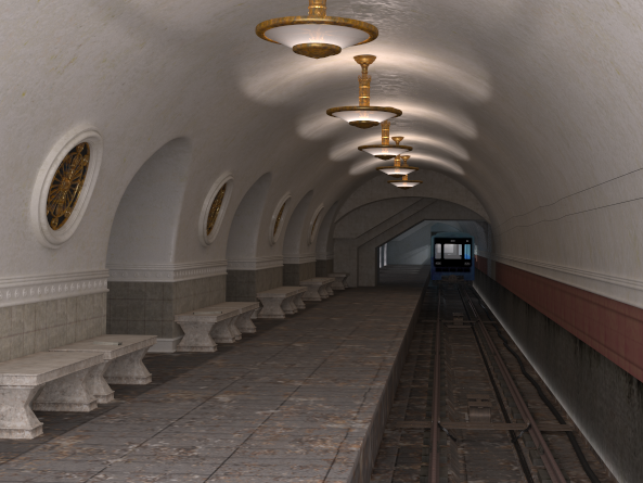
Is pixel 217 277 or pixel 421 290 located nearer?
pixel 217 277

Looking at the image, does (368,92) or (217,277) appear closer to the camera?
(368,92)

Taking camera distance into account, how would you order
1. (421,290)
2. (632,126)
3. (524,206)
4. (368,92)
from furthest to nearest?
(421,290) → (524,206) → (368,92) → (632,126)

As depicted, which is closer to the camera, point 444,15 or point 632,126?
point 632,126

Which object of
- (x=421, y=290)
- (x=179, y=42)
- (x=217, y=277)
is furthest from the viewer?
(x=421, y=290)

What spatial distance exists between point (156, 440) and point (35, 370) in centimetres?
115

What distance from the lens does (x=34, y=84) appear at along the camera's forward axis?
778 cm

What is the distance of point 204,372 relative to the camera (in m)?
11.5

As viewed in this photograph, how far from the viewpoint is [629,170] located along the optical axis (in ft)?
27.3

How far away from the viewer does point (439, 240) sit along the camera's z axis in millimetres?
47886

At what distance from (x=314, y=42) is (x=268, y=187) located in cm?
1137

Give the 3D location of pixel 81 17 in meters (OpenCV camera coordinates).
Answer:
(-1.87, -1.75, 7.59)

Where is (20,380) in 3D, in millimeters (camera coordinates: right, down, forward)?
(-2338, 1075, 7683)

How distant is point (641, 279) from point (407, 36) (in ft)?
13.5

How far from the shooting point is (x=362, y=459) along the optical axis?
760cm

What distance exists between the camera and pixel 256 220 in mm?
19499

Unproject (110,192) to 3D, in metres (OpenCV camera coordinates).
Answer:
(-2.30, -0.54, 10.61)

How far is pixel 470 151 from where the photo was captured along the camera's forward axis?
20.5 meters

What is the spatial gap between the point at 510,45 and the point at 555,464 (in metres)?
4.47

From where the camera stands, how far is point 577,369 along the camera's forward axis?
1360cm

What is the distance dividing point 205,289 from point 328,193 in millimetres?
11848

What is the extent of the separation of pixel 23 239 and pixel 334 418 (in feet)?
10.5

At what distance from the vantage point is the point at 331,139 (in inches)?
781
